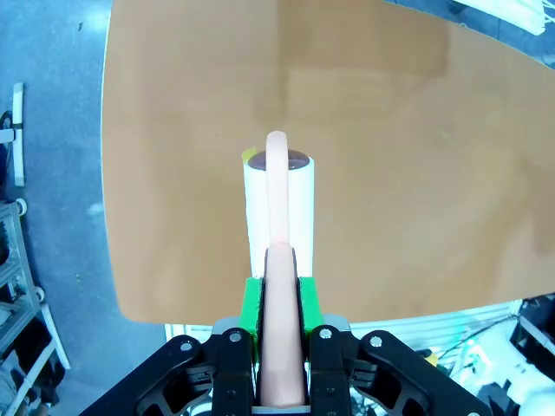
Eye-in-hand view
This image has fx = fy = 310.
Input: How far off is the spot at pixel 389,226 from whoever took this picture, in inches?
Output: 21.0 inches.
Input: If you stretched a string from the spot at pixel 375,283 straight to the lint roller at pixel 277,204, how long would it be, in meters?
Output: 0.472 meters.
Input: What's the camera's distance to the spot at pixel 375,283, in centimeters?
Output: 56.1 centimeters.
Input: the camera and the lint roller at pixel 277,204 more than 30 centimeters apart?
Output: Nope.
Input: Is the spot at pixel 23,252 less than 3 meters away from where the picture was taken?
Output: Yep.
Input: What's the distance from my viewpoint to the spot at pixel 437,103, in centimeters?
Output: 48.2 centimeters.
